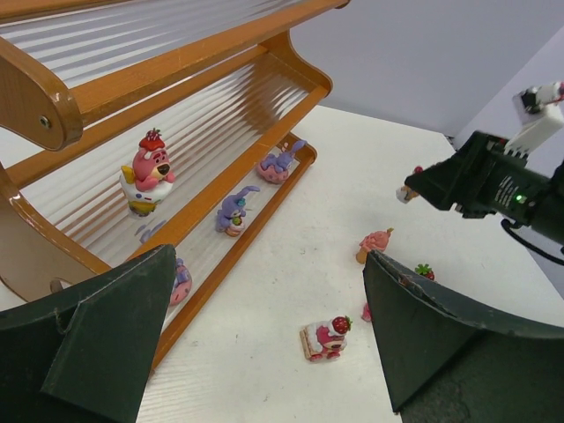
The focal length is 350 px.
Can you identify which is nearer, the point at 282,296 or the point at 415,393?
the point at 415,393

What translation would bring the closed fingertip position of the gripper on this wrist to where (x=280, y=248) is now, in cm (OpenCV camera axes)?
(0.6, 3.5, 39.5)

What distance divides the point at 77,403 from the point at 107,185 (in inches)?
10.47

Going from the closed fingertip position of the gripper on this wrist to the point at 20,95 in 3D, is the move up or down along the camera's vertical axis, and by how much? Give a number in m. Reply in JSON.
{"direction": "up", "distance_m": 0.073}

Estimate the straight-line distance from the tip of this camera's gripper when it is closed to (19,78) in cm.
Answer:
13.6

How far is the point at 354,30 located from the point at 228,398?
2.484 feet

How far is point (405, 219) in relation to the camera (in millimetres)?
719

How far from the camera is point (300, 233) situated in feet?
1.906

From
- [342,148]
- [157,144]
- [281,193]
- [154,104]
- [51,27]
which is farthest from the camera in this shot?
[342,148]

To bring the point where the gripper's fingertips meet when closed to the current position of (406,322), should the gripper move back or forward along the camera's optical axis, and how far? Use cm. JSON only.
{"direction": "back", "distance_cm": 5.1}

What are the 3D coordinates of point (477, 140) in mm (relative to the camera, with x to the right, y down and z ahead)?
(220, -84, 383)

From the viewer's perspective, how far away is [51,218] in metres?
0.271

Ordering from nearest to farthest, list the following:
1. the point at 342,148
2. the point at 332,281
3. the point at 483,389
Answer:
the point at 483,389, the point at 332,281, the point at 342,148

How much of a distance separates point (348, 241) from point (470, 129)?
2.380ft

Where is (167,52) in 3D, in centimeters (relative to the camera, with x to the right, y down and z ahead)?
(-7.4, -10.8, 22.8)

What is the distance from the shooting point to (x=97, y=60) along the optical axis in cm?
20.1

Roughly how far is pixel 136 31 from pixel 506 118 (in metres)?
1.045

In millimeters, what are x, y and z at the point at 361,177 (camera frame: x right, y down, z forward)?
(177, -82, 751)

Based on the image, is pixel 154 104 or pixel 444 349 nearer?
pixel 444 349

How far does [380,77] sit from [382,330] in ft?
2.891

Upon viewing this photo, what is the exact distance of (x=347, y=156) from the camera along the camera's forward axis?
78.2 centimetres

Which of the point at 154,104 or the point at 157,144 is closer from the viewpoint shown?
the point at 157,144

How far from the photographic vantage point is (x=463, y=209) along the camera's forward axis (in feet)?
1.340

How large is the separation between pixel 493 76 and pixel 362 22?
17.94 inches

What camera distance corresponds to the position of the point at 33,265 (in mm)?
286

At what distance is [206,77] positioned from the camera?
1.536ft

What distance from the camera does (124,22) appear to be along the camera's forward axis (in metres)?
0.241
